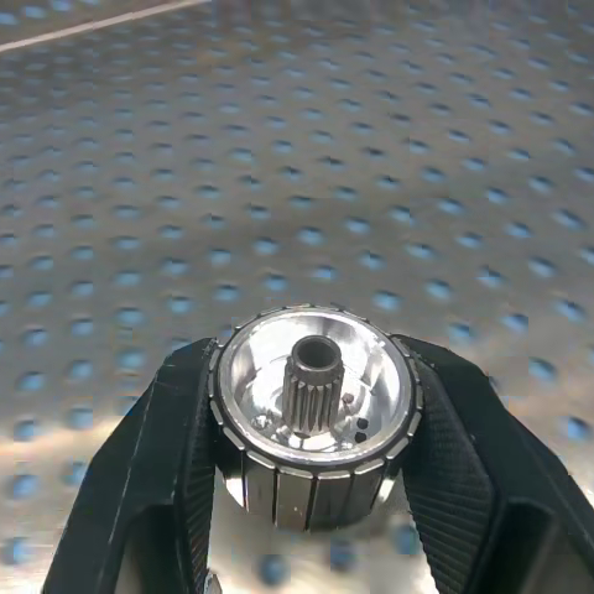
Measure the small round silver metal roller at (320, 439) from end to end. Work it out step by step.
Physical size ≈ 3.9 cm
Edges: (303, 306), (332, 528)
Size in pixels = √((332 − 303)² + (528 − 306)²) = 224 px
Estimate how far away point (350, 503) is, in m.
0.078
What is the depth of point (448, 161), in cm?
18.6
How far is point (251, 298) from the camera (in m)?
0.162
